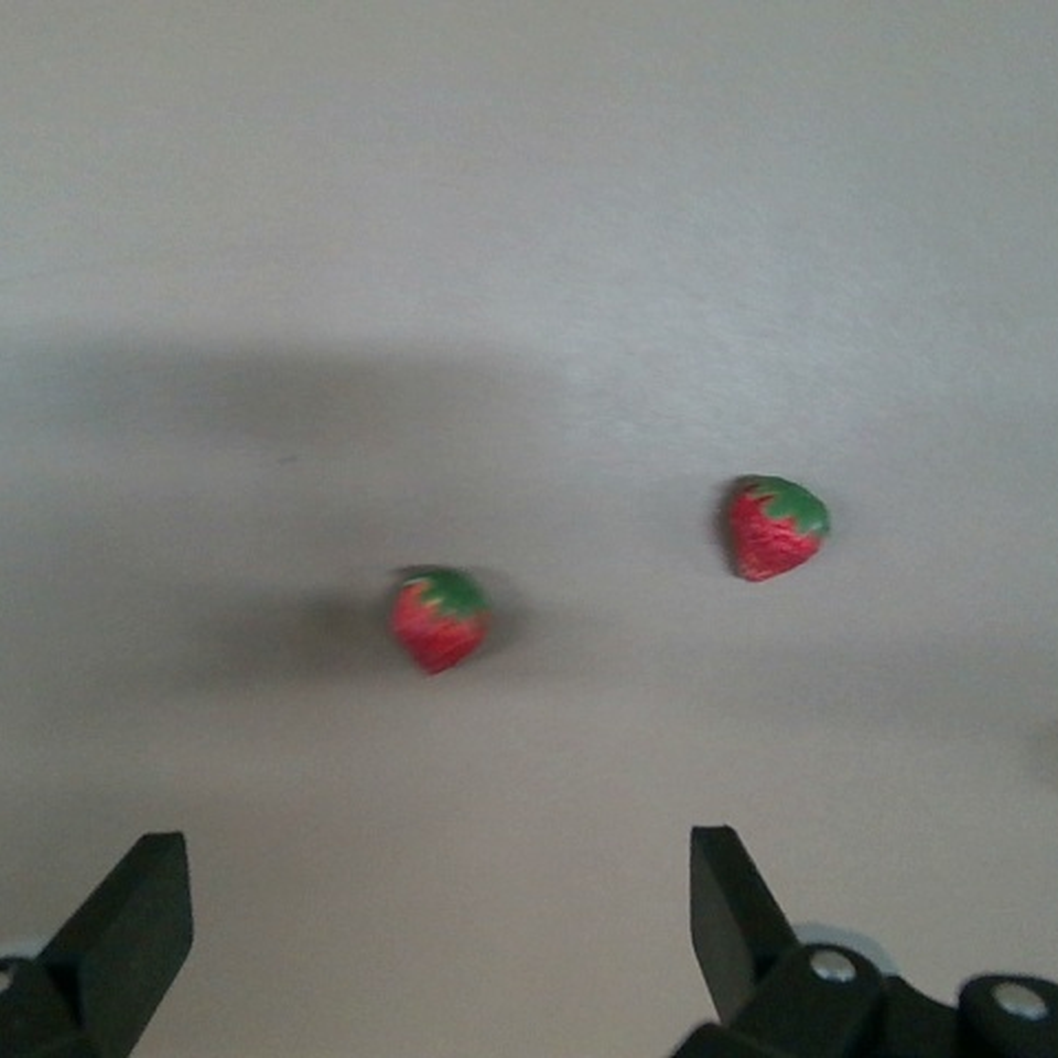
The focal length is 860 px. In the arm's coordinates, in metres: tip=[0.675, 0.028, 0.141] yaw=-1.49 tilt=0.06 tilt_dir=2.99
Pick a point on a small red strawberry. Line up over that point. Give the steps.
Small red strawberry: at (439, 607)
Where the gripper would land: (465, 648)
Offset right in the image ≈ -0.009 m
Offset up in the image ≈ 0.014 m
Image right, in the arm's axes = (cos(yaw), sin(yaw)) = (cos(-1.49), sin(-1.49)) = (0.081, -0.997)
Image up, in the arm's axes = (-sin(yaw), cos(yaw)) = (0.997, 0.081)
Move = offset right * image right + offset up * image up = -0.009 * (0.081, -0.997) + 0.014 * (0.997, 0.081) = (0.013, 0.010) m
Goal = tip + move = (0.675, 0.028) + (0.013, 0.010) = (0.688, 0.038) m
Length of the move = sqrt(0.013^2 + 0.010^2) = 0.016 m
Already lined up (within 0.02 m)? 0.016 < 0.02, so yes
